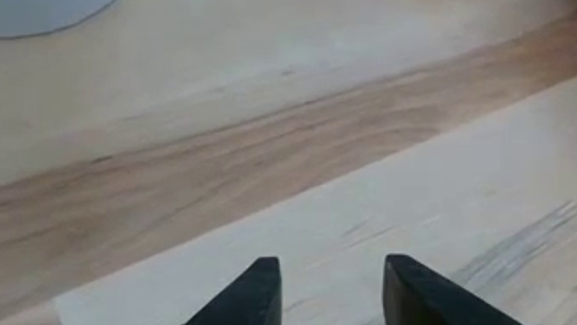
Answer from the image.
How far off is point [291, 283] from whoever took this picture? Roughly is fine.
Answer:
Approximately 0.16 metres
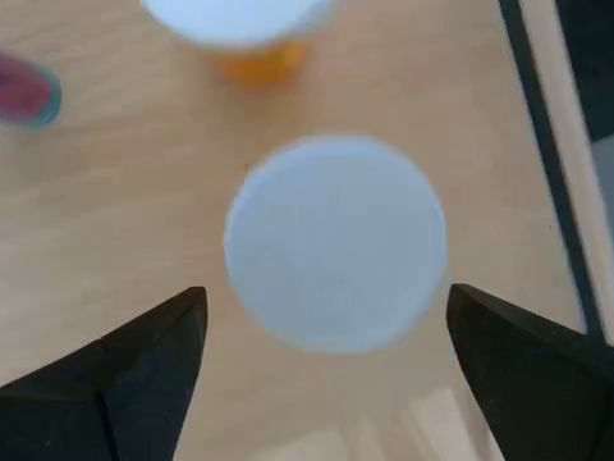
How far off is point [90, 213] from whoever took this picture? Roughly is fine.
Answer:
Approximately 0.14 metres
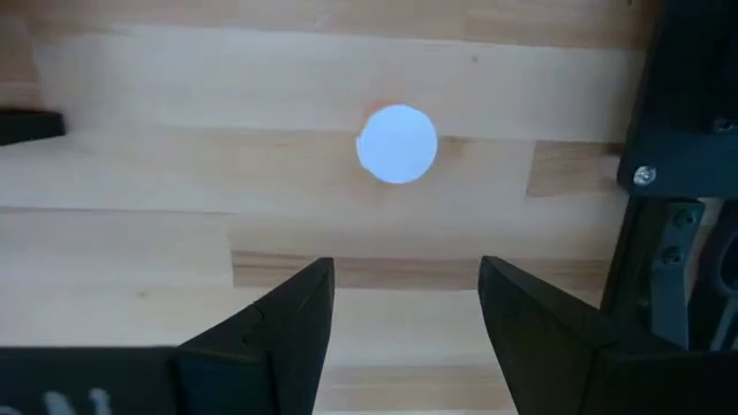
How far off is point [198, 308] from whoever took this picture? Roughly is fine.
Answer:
Approximately 0.21 metres
